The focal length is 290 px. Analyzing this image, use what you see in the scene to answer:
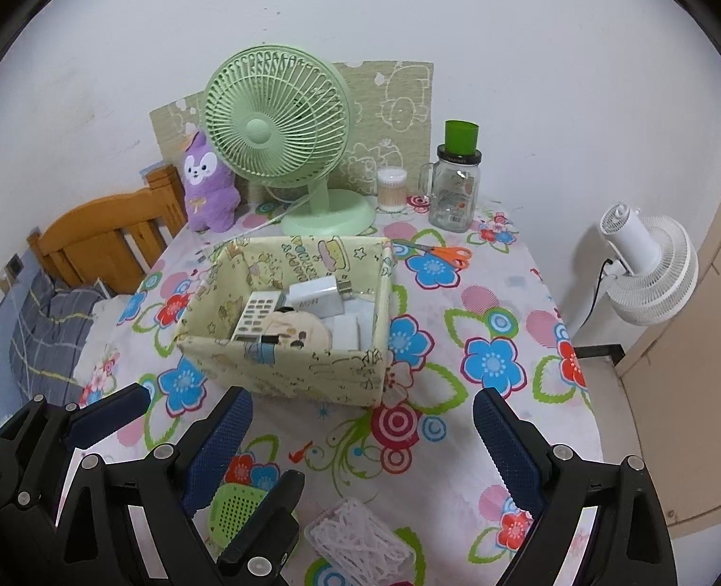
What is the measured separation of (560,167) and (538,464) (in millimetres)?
674

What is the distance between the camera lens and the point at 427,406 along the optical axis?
275 mm

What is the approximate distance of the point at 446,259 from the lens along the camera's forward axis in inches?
16.94

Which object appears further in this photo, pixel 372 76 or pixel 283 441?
pixel 372 76

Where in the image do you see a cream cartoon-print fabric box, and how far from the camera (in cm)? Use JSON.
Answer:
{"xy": [289, 370], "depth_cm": 23.2}

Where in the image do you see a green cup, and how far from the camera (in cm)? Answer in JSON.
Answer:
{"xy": [461, 138], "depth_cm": 37.2}

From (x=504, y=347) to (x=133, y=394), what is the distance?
0.357 meters

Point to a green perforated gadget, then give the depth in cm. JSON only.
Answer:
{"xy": [236, 508], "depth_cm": 20.0}

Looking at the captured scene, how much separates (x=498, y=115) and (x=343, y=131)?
347 mm

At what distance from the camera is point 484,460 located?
228 millimetres

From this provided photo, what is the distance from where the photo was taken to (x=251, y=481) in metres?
0.226

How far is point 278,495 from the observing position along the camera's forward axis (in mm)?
78

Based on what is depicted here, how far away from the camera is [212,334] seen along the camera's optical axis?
0.287m

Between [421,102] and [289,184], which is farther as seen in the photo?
[421,102]

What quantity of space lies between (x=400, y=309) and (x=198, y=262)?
0.372m

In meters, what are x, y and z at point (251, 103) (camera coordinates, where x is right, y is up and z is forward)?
(-0.129, 0.228, 0.278)

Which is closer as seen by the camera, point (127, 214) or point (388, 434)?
point (388, 434)

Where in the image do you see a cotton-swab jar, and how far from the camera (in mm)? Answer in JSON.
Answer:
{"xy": [392, 189], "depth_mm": 502}

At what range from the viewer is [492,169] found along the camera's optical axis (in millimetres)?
530

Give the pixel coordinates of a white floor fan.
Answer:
(650, 270)

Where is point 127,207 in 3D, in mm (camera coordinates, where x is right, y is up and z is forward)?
(-611, 237, 568)

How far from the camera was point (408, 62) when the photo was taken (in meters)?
0.398
